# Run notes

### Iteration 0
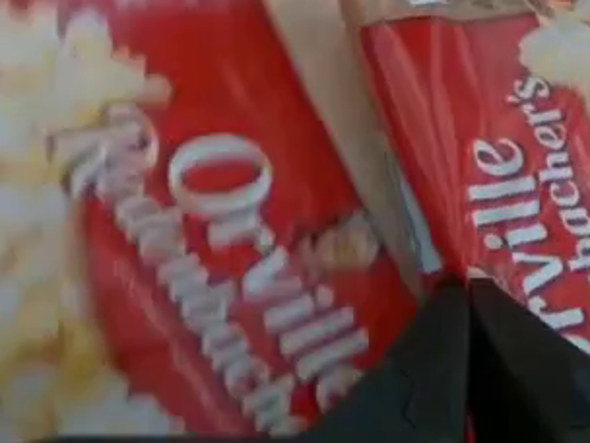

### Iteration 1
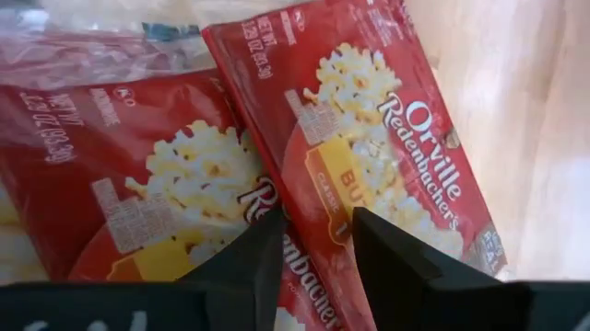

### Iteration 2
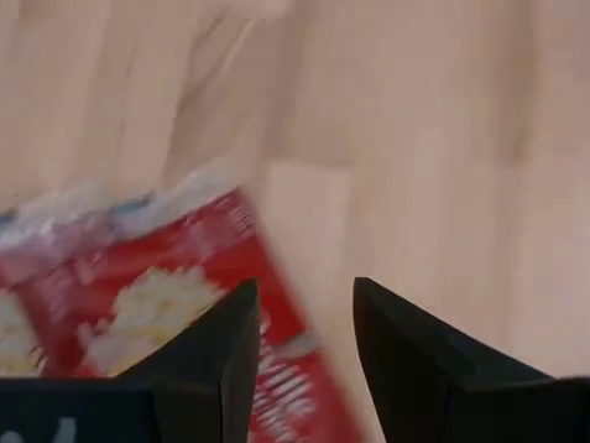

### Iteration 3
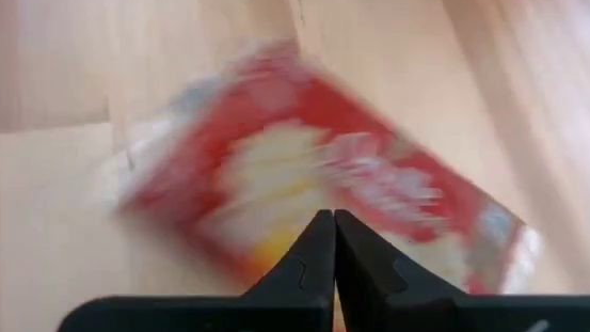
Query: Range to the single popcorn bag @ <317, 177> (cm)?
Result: 16.4 cm
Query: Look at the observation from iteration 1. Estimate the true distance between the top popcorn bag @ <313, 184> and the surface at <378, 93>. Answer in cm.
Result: 4.6 cm
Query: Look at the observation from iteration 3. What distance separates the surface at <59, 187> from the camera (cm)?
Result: 13.6 cm
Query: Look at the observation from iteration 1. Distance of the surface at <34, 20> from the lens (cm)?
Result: 9.6 cm
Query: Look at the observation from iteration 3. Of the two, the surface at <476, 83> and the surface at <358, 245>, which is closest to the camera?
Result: The surface at <358, 245>
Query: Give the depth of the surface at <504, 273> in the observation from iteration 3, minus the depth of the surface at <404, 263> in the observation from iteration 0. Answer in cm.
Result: 6.1 cm
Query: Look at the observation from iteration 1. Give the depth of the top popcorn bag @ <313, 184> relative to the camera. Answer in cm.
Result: 10.7 cm
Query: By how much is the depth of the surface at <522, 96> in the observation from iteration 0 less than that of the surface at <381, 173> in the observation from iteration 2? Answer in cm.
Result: 9.4 cm
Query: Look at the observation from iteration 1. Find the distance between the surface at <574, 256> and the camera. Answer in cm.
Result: 20.0 cm
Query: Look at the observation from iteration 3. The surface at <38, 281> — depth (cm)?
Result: 12.5 cm
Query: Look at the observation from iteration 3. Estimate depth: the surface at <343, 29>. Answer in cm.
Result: 19.6 cm
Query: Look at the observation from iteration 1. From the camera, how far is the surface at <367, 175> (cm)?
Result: 11.7 cm
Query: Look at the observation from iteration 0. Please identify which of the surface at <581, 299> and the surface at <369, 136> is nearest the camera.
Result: The surface at <581, 299>
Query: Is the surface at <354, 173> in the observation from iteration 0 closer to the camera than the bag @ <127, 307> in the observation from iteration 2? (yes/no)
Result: Yes
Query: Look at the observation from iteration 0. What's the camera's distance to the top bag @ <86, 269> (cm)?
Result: 10.4 cm
